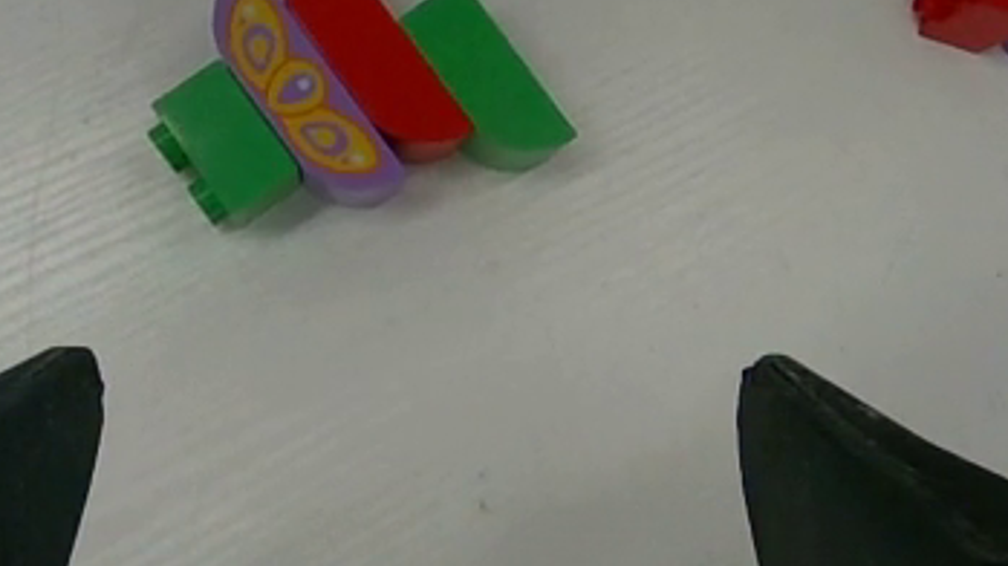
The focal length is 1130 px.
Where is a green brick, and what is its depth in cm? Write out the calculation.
Pixel: (524, 128)
Endpoints: (420, 6), (535, 162)
Size in pixels = sqrt((535 - 420)^2 + (162 - 6)^2) = 194 px
True size: about 4.5 cm
Depth = focal length * true size / size in pixels = 1130 * 4.5 / 194 = 26.2 cm
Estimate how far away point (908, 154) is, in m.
0.310
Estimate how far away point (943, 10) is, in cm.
30.1
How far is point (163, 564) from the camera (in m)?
0.276
